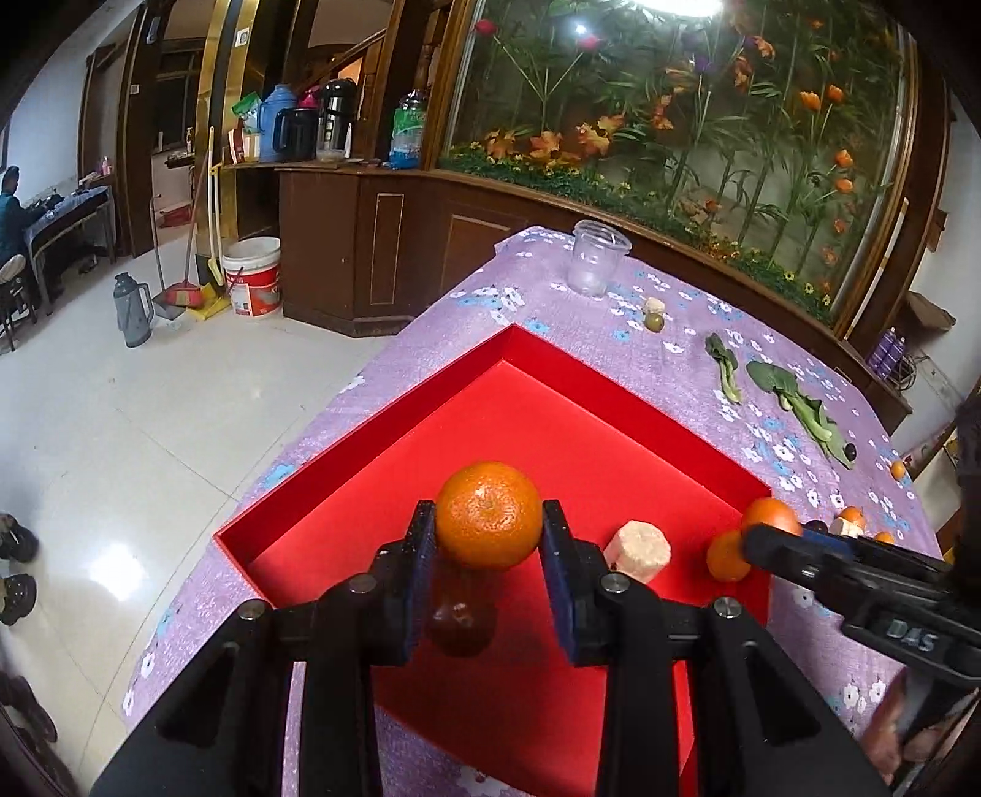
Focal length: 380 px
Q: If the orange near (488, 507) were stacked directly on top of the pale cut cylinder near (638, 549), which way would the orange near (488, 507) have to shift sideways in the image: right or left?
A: right
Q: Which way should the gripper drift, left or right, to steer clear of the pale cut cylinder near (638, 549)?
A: left
